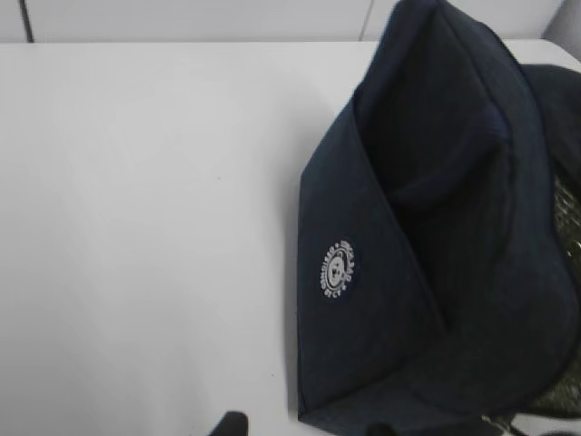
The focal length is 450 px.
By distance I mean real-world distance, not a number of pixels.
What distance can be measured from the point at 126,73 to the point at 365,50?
29.2 cm

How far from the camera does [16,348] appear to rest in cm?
26.0

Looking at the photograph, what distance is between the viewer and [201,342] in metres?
0.288

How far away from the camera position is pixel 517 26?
2.243 feet

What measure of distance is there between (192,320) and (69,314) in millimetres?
74

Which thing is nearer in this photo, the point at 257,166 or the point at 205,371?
the point at 205,371

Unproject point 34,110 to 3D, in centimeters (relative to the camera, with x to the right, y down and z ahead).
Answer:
(-21.4, -7.7, 37.5)

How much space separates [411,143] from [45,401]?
0.242m

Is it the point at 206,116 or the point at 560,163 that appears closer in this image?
the point at 560,163

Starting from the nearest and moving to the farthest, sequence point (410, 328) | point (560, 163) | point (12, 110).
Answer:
point (410, 328) → point (560, 163) → point (12, 110)

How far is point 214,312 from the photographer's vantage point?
11.91 inches

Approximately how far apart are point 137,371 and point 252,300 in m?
0.086

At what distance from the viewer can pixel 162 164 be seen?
0.371 m

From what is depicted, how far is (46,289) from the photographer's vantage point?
28.6cm

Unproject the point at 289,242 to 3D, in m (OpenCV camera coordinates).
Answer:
(-0.001, 0.031, 0.351)

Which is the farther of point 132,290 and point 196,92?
point 196,92

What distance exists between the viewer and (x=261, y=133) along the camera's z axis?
423 mm

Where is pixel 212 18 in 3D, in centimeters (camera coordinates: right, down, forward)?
(-8.3, -19.7, 47.9)

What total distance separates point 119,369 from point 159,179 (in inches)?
5.93

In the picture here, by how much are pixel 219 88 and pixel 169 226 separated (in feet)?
0.579

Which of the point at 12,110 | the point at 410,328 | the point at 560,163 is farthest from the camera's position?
the point at 12,110

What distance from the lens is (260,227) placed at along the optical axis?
35.5 cm

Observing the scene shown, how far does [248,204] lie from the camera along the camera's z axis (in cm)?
36.6
